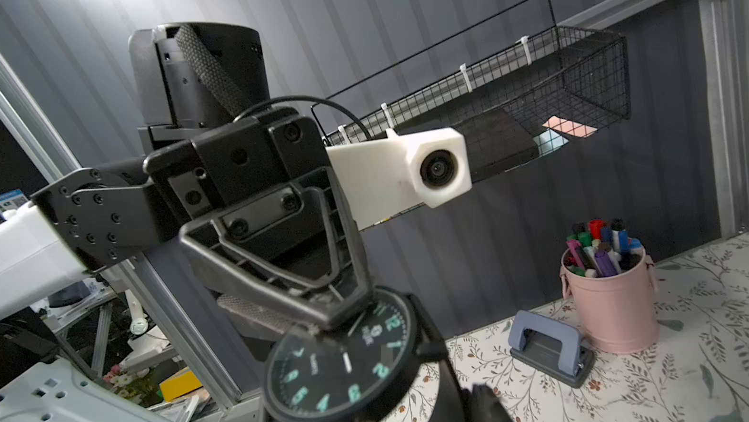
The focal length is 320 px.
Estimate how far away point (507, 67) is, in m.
0.464
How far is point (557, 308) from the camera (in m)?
0.528
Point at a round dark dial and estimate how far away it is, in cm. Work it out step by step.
Location: (330, 371)
Opposite edges: (268, 397), (414, 325)
Size in pixels = sqrt((414 - 268)**2 + (397 - 325)**2) = 163 px
Physical size ~ 3.6 cm
Depth = focal length * physical size / size in pixels = 320 * 3.6 / 163 = 7.1 cm
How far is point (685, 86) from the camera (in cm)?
49.9
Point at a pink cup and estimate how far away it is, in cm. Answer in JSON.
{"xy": [612, 301], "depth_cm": 39.1}
